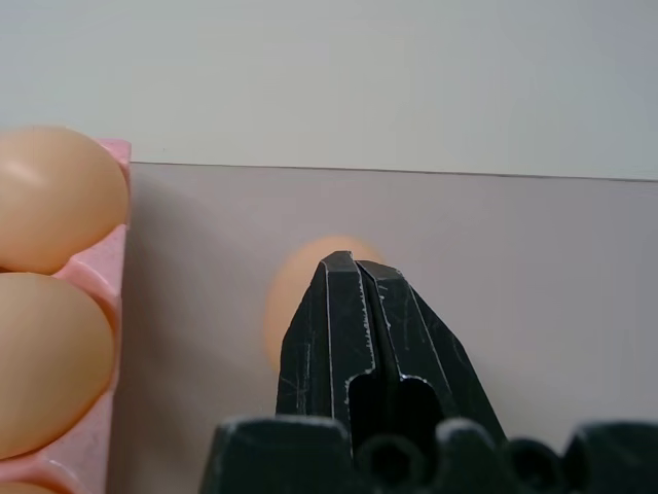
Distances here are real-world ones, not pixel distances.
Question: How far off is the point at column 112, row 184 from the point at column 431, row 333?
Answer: 0.099 m.

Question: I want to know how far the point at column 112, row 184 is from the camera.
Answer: 0.116 m.

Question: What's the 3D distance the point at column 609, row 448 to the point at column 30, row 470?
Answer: 0.097 m.

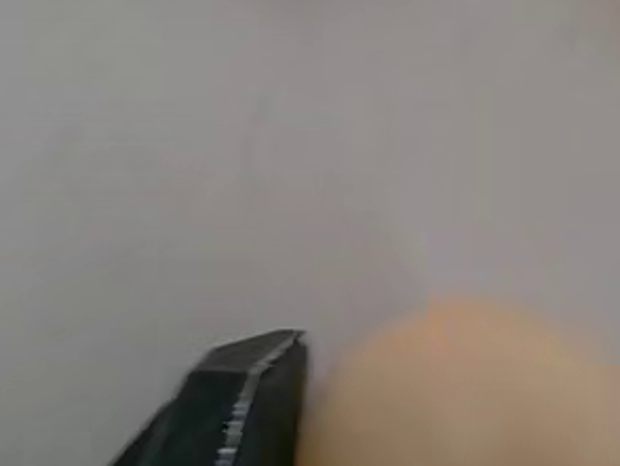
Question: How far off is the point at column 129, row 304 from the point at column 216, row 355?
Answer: 0.014 m.

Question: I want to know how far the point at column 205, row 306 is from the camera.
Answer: 0.106 m.

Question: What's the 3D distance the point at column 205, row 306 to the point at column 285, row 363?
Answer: 0.017 m.

